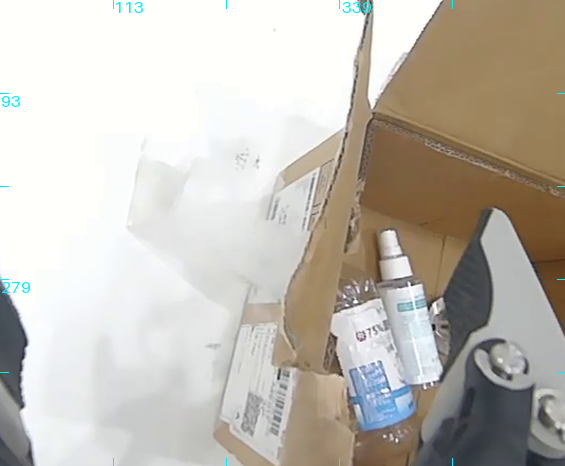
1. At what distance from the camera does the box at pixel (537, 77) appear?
315 mm.
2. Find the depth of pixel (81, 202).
400 mm.
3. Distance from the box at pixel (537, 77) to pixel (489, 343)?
276 mm.
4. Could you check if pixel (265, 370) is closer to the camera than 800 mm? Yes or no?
Yes.
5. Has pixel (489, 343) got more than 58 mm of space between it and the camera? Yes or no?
Yes.
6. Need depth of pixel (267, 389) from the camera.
351 mm.
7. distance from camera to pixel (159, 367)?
410 mm.
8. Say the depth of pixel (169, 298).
420 mm.
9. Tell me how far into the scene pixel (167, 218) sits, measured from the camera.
426 mm.
